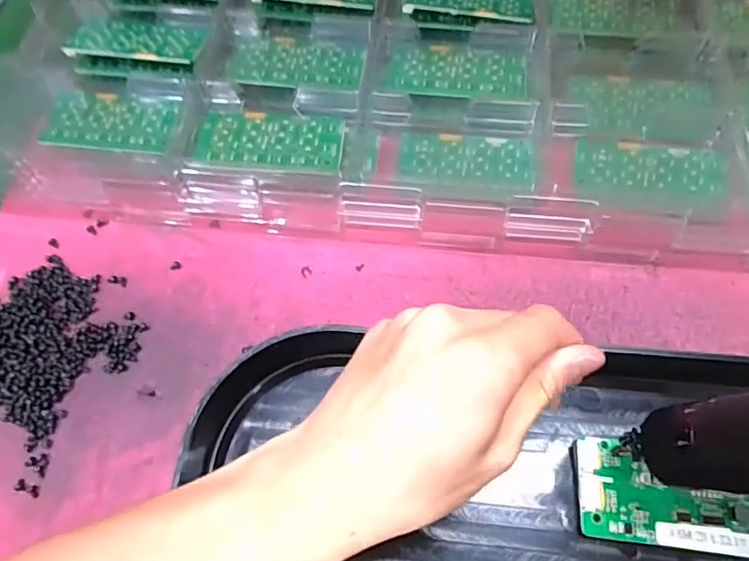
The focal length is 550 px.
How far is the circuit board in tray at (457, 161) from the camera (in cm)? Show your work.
Edges: (398, 154), (535, 166)
Real size ≈ 9.2 cm
Apparent size = √((535 - 398)² + (166 - 154)²) = 138 px
Depth = focal length × real size / apparent size = 550 × 9.2 / 138 = 36.7 cm
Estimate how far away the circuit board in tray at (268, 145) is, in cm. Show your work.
Edges: (194, 138), (343, 145)
Real size ≈ 9.8 cm
Apparent size = √((343 - 194)² + (145 - 138)²) = 149 px
Depth = focal length × real size / apparent size = 550 × 9.8 / 149 = 36.2 cm
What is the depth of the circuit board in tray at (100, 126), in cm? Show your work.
Edges: (49, 117), (174, 127)
Real size ≈ 8.7 cm
Apparent size = √((174 - 49)² + (127 - 117)²) = 125 px
Depth = focal length × real size / apparent size = 550 × 8.7 / 125 = 38.3 cm
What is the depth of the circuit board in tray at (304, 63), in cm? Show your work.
Edges: (229, 59), (362, 72)
Real size ≈ 9.6 cm
Apparent size = √((362 - 229)² + (72 - 59)²) = 134 px
Depth = focal length × real size / apparent size = 550 × 9.6 / 134 = 39.4 cm
